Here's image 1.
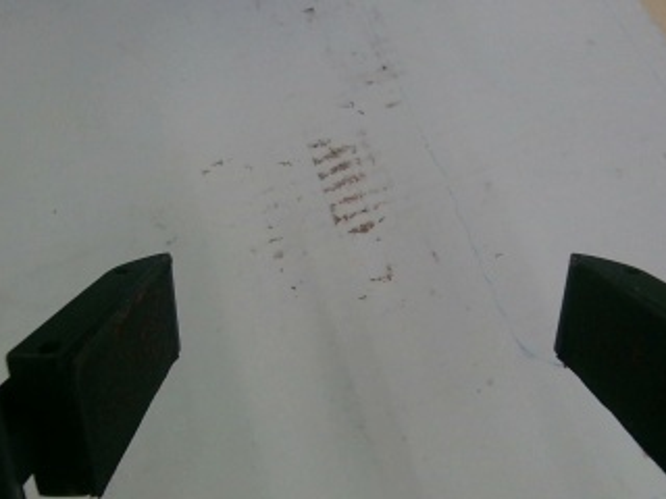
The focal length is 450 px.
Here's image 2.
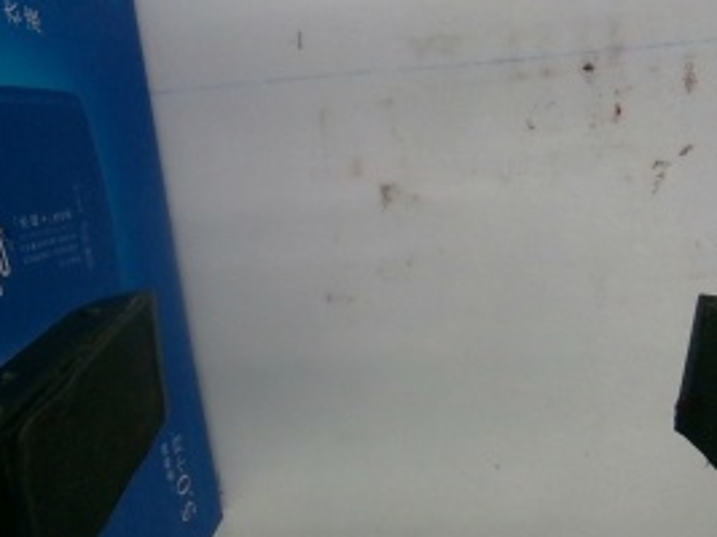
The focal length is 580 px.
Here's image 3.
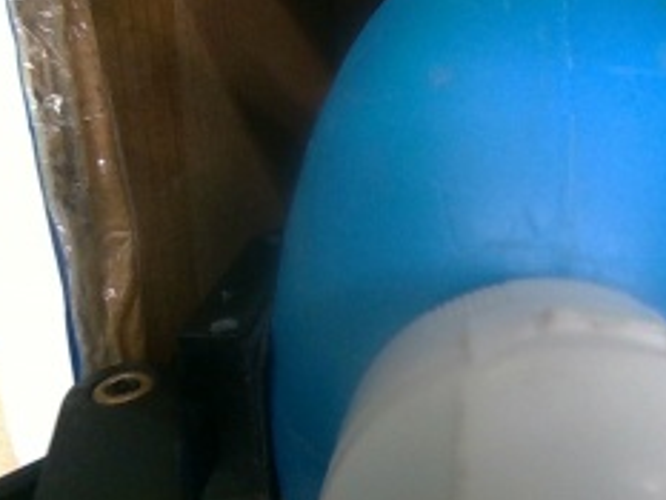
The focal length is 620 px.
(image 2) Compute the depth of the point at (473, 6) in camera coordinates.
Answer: 18.8 cm.
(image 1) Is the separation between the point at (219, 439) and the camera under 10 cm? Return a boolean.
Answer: False
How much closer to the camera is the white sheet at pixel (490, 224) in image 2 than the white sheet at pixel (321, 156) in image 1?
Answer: 10.0 cm.
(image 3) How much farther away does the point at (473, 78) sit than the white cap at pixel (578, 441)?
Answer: 2.2 cm.
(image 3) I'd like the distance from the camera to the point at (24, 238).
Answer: 26.4 cm.
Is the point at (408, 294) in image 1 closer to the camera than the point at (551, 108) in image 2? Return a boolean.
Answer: False
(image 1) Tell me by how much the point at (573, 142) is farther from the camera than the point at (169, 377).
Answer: 5.5 cm.
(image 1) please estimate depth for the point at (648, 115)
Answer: 31.9 cm.
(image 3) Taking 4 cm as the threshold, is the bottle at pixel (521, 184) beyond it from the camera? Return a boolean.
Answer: True
